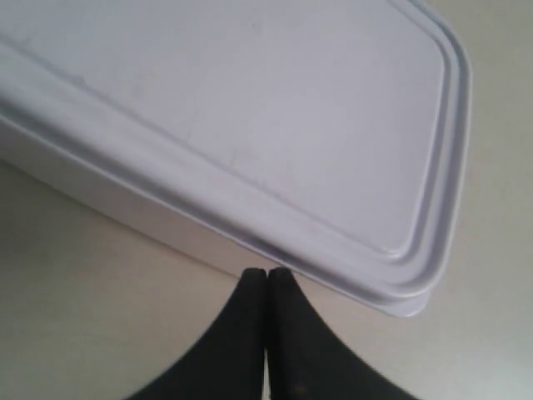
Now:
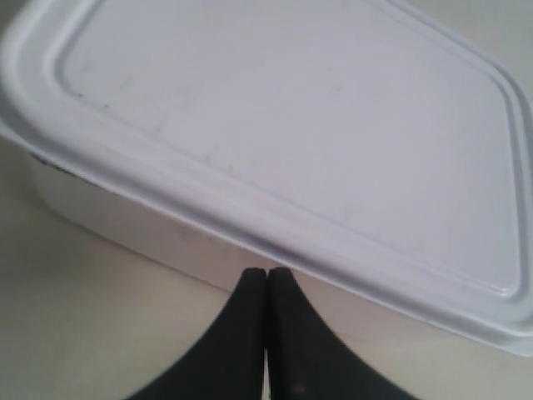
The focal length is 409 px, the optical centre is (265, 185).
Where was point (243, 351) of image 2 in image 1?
on the gripper
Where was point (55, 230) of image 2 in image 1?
out of view
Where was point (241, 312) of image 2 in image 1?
on the gripper
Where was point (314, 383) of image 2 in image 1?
on the gripper
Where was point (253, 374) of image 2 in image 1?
on the gripper
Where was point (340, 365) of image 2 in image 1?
on the gripper
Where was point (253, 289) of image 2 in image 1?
on the gripper
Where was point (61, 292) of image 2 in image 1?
out of view
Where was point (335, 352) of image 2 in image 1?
on the gripper
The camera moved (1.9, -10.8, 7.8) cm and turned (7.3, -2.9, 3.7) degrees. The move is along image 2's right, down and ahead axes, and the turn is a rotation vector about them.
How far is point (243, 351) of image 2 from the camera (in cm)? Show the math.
Same point in image 1: it moves with the camera, so can't triangulate
Depth by eye ≈ 7.5 cm
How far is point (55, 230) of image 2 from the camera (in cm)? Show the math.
Same point in image 1: out of view, so can't triangulate
Depth by eye ≈ 14.8 cm
